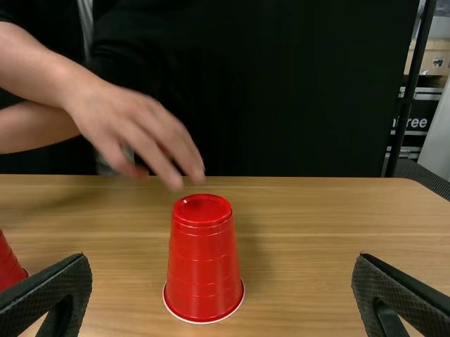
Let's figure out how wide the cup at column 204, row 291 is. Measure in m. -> 0.076 m
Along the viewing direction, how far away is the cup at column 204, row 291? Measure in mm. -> 282 mm
